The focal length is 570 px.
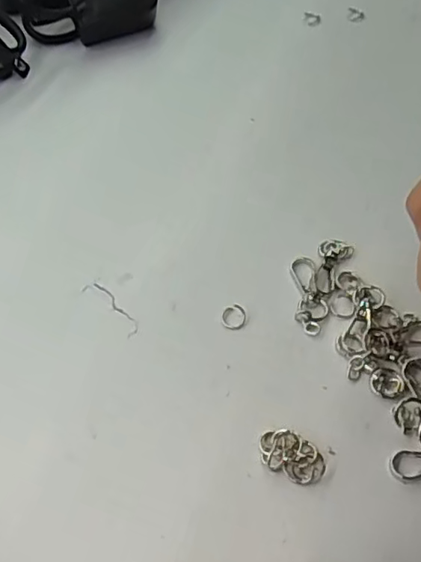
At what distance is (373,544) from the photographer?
0.777 feet

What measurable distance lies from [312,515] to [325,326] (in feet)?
0.311

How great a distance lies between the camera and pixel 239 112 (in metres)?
0.400

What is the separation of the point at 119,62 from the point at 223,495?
12.76 inches

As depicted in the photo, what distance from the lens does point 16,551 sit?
0.234 meters

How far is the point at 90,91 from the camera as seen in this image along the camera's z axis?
422 millimetres

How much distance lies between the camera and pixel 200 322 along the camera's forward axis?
0.301 m

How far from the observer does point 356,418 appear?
0.270 m

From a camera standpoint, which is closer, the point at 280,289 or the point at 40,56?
the point at 280,289

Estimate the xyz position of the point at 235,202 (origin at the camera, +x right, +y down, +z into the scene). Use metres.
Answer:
(0.015, -0.047, 0.350)

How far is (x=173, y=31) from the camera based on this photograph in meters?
0.453

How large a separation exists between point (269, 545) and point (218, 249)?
0.523ft

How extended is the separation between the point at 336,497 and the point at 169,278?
0.458 feet

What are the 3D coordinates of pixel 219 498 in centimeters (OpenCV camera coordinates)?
(0.4, 9.6, 24.8)

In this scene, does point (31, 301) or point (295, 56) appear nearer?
point (31, 301)

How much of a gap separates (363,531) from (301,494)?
2.8 cm

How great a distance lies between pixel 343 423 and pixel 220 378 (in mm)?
61

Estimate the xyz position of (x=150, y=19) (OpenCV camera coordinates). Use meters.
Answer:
(-0.045, -0.195, 0.438)

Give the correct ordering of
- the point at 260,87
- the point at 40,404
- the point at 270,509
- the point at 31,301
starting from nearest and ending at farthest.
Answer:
1. the point at 270,509
2. the point at 40,404
3. the point at 31,301
4. the point at 260,87

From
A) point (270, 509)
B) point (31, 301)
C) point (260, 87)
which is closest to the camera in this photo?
point (270, 509)

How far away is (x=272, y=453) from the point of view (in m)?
0.254

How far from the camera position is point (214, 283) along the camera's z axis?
31.4 centimetres

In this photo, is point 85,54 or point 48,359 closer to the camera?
point 48,359
